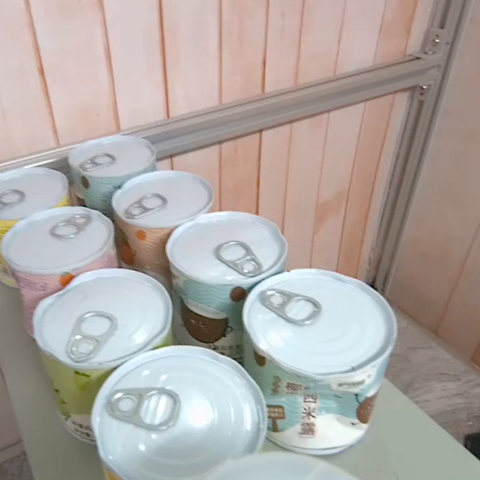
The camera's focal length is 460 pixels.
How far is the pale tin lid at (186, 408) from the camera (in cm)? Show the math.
True size ≈ 7.4 cm
Opposite edges: (100, 458), (247, 374)
Size in the image = sqrt((247 - 100)^2 + (458 - 374)^2) = 169 px
Distance from the camera = focal length * true size / size in the image = 460 * 7.4 / 169 = 20.1 cm
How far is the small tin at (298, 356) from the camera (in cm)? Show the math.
True size ≈ 6.6 cm
Opposite edges: (246, 340), (381, 383)
Size in the image = sqrt((381 - 246)^2 + (383 - 340)^2) = 142 px
Distance from the camera = focal length * true size / size in the image = 460 * 6.6 / 142 = 21.4 cm
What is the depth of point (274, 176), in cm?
69.4
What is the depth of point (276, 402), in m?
0.238
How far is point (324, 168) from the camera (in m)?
0.730
